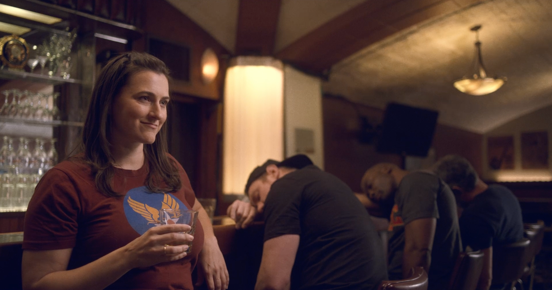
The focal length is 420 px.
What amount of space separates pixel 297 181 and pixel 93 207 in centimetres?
81

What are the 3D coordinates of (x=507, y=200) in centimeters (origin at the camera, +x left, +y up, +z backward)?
(-134, -32, -245)

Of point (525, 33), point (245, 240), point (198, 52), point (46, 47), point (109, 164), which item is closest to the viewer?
point (109, 164)

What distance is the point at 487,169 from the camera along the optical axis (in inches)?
430

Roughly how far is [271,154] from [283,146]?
20cm

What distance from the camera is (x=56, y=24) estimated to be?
10.1 ft

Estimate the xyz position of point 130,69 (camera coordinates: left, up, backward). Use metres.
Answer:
(0.42, 0.22, -1.23)

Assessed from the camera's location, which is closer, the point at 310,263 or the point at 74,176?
the point at 74,176

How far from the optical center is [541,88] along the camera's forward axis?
8594 millimetres

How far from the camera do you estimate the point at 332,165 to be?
6301mm

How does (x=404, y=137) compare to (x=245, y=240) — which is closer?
(x=245, y=240)

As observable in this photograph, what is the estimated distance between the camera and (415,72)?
263 inches

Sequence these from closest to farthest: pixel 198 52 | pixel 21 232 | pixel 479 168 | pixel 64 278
pixel 64 278 < pixel 21 232 < pixel 198 52 < pixel 479 168

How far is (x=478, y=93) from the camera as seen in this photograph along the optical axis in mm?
5594

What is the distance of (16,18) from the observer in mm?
2896

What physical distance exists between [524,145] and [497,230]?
31.0 ft

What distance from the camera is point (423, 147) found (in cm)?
732

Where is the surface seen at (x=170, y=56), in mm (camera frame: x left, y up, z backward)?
(1072, 900, -4277)

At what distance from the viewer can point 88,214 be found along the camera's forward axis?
3.52ft

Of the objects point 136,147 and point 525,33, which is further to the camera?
point 525,33

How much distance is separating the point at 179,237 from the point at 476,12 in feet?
16.8

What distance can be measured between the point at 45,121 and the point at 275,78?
2623 millimetres

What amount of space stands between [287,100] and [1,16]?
2.99 m
